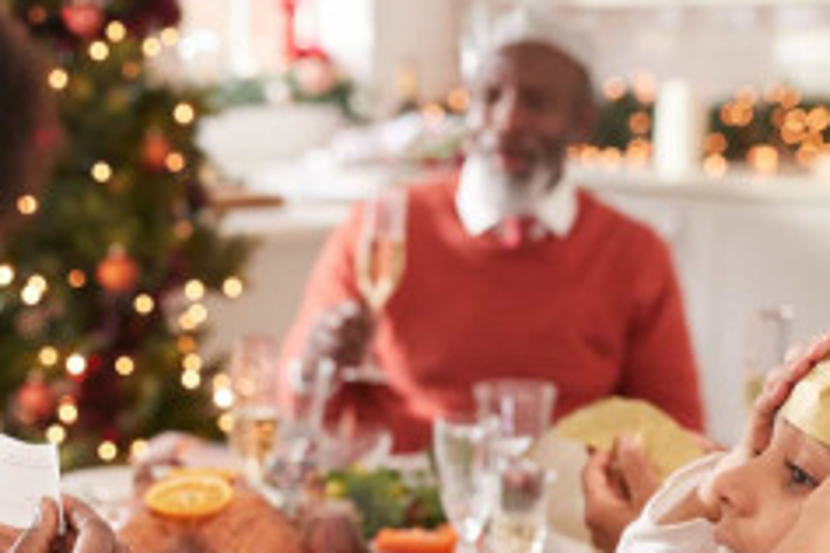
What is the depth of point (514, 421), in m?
2.426
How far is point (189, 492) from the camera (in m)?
1.962
